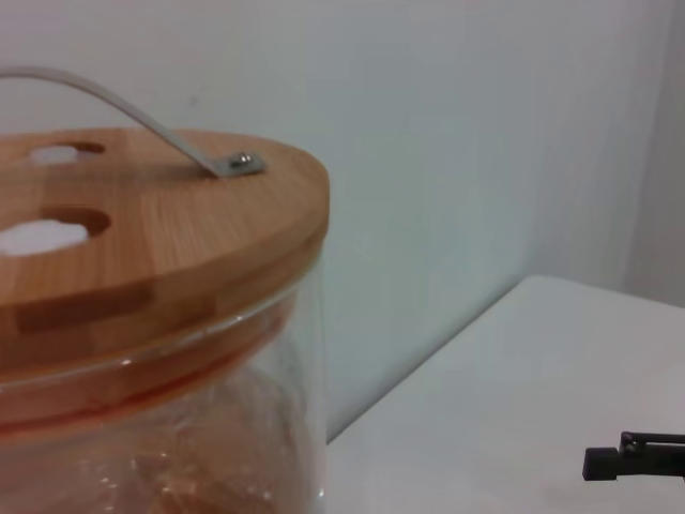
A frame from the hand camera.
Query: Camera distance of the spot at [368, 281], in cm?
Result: 55.3 centimetres
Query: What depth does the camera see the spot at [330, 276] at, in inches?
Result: 19.9 inches
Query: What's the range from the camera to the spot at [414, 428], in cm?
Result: 56.6 centimetres
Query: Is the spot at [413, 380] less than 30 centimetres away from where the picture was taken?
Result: no
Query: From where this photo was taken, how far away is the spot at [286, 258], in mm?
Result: 152 millimetres
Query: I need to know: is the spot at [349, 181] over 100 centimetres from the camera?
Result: no
